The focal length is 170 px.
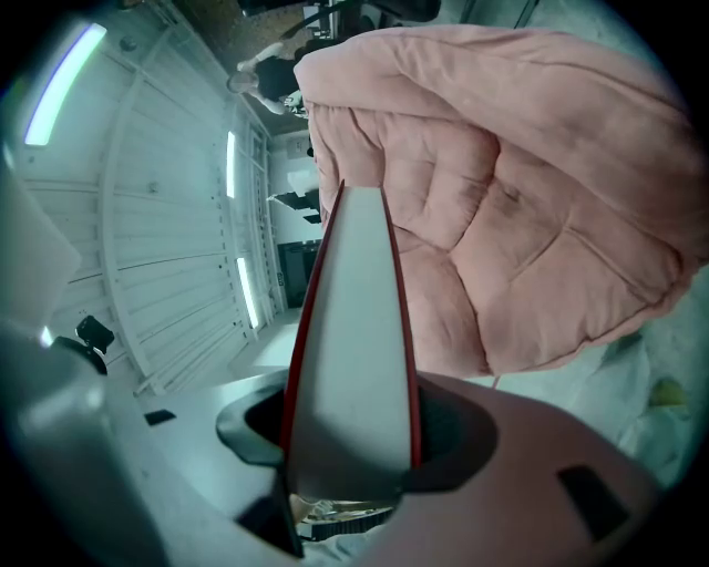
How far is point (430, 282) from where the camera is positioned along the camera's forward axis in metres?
0.442

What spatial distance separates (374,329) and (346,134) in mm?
503

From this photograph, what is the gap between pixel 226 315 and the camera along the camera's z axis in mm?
2400

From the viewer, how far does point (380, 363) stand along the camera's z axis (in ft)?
0.249

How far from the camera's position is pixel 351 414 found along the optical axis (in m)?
0.063

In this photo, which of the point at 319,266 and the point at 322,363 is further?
the point at 319,266

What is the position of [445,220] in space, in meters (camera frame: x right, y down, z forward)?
(0.256, -0.182, 0.428)

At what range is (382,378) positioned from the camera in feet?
0.237

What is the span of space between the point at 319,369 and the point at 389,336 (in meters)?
0.038

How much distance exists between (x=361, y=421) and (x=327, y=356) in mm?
34

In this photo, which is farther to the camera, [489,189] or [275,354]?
[275,354]

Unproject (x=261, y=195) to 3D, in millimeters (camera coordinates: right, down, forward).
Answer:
(-2298, -2200, 3532)

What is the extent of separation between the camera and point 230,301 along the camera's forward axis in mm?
2565

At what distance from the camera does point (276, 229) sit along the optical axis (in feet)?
13.053

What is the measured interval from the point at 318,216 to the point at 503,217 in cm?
234.8

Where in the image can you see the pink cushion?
[521,199]

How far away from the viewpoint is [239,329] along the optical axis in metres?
2.706

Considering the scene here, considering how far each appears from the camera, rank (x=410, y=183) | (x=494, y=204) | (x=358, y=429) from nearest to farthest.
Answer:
(x=358, y=429) < (x=494, y=204) < (x=410, y=183)
